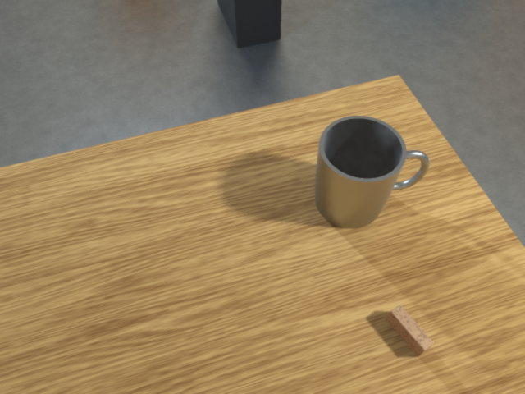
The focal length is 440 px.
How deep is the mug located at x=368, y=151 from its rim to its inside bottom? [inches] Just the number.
4
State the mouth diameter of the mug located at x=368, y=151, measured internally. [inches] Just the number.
4
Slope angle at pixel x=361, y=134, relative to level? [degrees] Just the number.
89
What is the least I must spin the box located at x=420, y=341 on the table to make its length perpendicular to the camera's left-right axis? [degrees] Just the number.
33
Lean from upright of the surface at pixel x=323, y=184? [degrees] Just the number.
1
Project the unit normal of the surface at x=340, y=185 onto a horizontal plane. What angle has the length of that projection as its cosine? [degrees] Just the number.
1
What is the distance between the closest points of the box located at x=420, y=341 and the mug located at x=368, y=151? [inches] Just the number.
4
